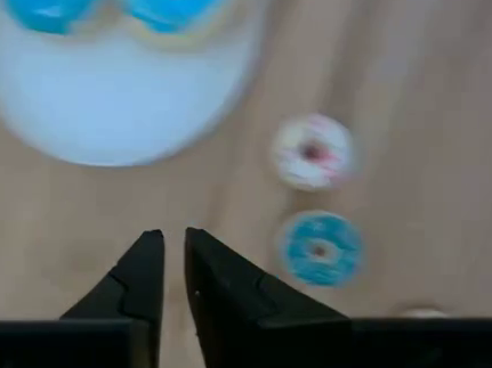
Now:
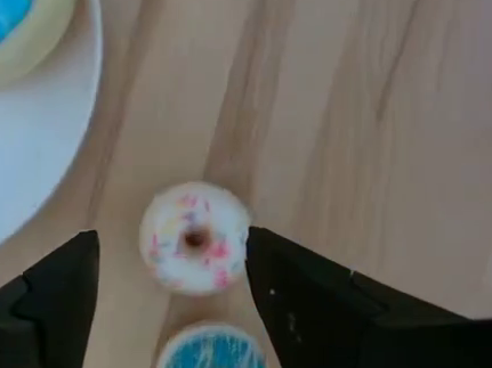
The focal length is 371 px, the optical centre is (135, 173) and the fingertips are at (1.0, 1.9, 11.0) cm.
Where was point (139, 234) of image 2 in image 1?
[270, 149]
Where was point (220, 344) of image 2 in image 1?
[328, 221]
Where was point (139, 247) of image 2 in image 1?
[270, 159]
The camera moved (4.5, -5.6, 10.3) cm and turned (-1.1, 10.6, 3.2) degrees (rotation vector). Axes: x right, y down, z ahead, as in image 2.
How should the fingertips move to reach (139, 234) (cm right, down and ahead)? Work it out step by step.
Match in image 1: (270, 149)
Lens distortion: small
Without the rotation = (270, 149) rotated by (1.1, -10.6, -3.2) degrees = (195, 138)
Disparity in y = 138 − 234 = -96 px
Pixels from centre = 138 − 173 = -35 px
Depth = (focal length × move down − pixels from centre × move ahead) ÷ disparity = (371 × (-5.6) − (-35) × 10.3) ÷ (-96) = (-2077.6 − (-360.5)) ÷ (-96) = -1717.1 ÷ (-96) = 17.9 cm
Right of the camera = (x − centre x) × depth ÷ focal length = (139 − 135) × 17.9 ÷ 371 = 0.2 cm
Down from the camera = (y − centre y) × depth ÷ focal length = (234 − 173) × 17.9 ÷ 371 = 2.9 cm
Offset = (right, down, depth) − fingertips = (0.2, 2.9, 17.9) − (1.0, 1.9, 11.0) = (-0.8, 1.0, 6.9) cm
Between the fingers? no
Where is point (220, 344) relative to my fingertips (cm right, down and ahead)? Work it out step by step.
Match in image 1: (328, 221)
Lens distortion: small
Without the rotation = (328, 221) rotated by (1.1, -10.6, -3.2) degrees = (249, 202)
Disparity in y = 202 − 344 = -142 px
Pixels from centre = 202 − 173 = 29 px
Depth = (focal length × move down − pixels from centre × move ahead) ÷ disparity = (371 × (-5.6) − 29 × 10.3) ÷ (-142) = (-2077.6 − 298.7) ÷ (-142) = -2376.3 ÷ (-142) = 16.7 cm
Right of the camera = (x − centre x) × depth ÷ focal length = (220 − 135) × 16.7 ÷ 371 = 3.8 cm
Down from the camera = (y − centre y) × depth ÷ focal length = (344 − 173) × 16.7 ÷ 371 = 7.7 cm
Offset = (right, down, depth) − fingertips = (3.8, 7.7, 16.7) − (1.0, 1.9, 11.0) = (2.8, 5.8, 5.7) cm
Between the fingers? no
